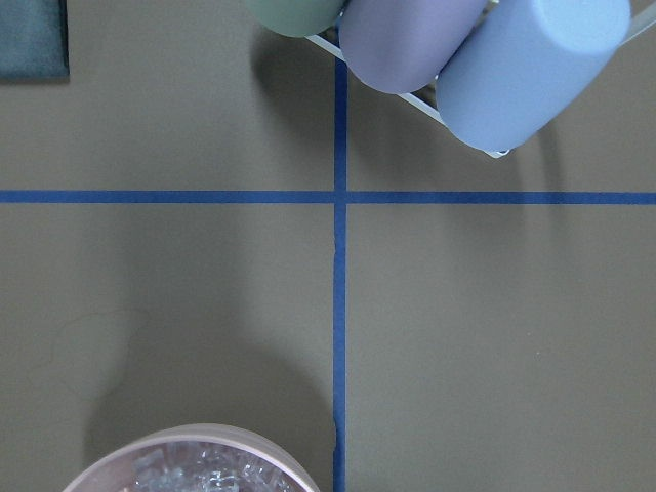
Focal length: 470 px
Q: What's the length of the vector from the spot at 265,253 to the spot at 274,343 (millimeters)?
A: 74 millimeters
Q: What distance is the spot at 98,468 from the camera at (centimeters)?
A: 29.1 centimeters
